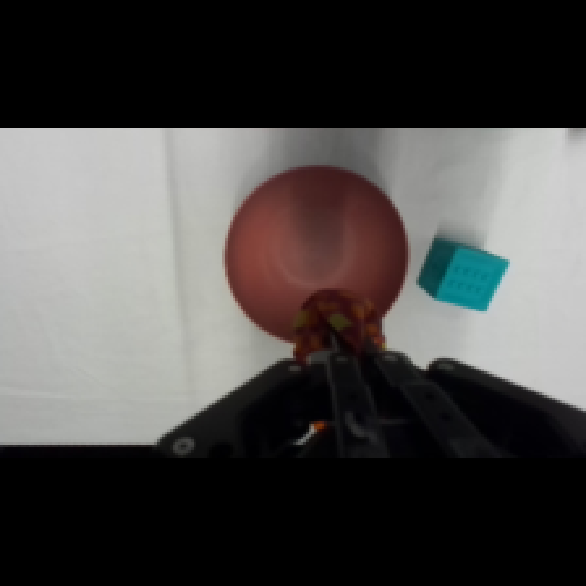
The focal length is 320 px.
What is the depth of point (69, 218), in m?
0.354
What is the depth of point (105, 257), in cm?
36.7
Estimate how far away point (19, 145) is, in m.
0.331
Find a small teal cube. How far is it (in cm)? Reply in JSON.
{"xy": [464, 273], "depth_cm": 30.8}
